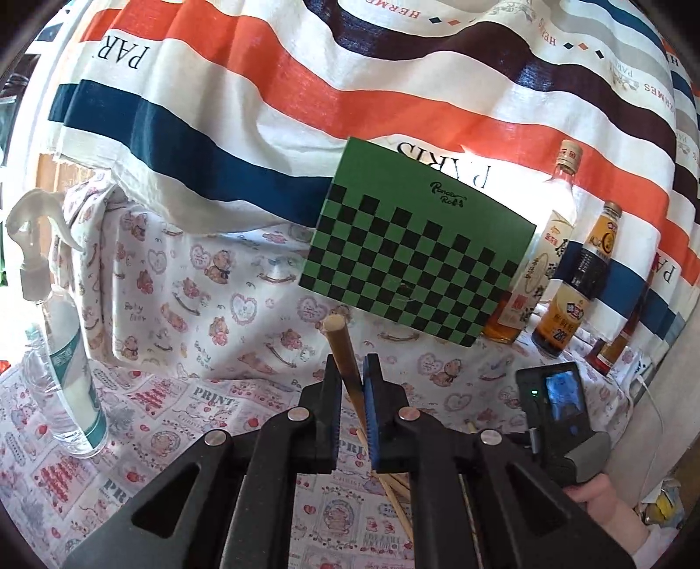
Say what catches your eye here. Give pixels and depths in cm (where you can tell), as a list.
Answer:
- green checkered box (416,272): 21.5 cm
- wooden chopstick (339,342)
- spray bottle (66,372)

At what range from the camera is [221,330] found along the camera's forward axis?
274 millimetres

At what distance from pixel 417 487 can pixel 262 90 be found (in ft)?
1.014

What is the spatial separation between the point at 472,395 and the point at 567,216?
23.7cm

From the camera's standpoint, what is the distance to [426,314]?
0.757ft

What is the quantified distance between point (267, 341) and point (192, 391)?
11.9 centimetres

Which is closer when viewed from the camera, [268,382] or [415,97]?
[415,97]

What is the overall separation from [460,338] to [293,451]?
0.687 ft

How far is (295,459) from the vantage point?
6.5 cm

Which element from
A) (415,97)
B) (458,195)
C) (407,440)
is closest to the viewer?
(407,440)

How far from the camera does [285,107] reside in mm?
229

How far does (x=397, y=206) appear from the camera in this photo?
196 mm

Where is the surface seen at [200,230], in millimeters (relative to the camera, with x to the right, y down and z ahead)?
(-158, -67, 251)

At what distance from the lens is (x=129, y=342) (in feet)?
0.905

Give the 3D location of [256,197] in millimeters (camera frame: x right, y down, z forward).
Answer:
(-98, -102, 264)

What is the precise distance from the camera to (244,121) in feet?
0.672

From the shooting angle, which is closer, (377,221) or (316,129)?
(377,221)

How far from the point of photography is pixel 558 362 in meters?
0.292
